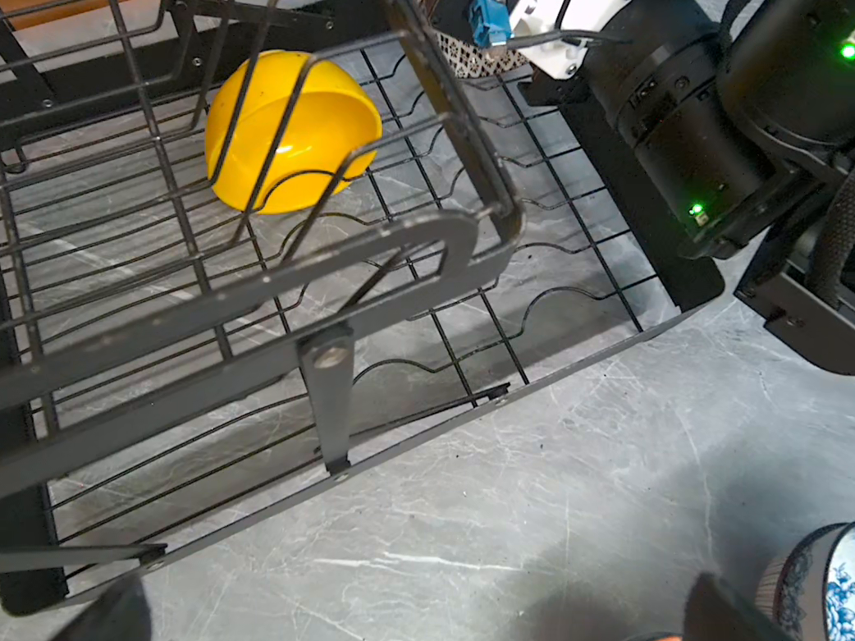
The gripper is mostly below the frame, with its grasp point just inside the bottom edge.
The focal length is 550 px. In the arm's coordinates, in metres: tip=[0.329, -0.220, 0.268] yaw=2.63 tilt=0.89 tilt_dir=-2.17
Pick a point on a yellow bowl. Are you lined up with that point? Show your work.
Yellow bowl: pixel (334, 122)
Where the gripper would land if it went straight down: (370, 570)
Error right in the picture ~ -0.033 m
Error up in the picture ~ 0.246 m
Picture right, in the arm's axes = (cos(yaw), sin(yaw)) = (cos(2.63), sin(2.63)) = (-0.872, 0.490)
Picture up, in the arm's axes = (-sin(yaw), cos(yaw)) = (-0.490, -0.872)
Move = error right * picture right + error up * picture up = -0.033 * (-0.872, 0.490) + 0.246 * (-0.490, -0.872) = (-0.092, -0.231) m
New position = tip + move = (0.329, -0.220) + (-0.092, -0.231) = (0.237, -0.451) m
Distance to move = sqrt((-0.092)**2 + (-0.231)**2) = 0.249 m
Lined up (within 0.02 m)? 0.249 >= 0.02, so no
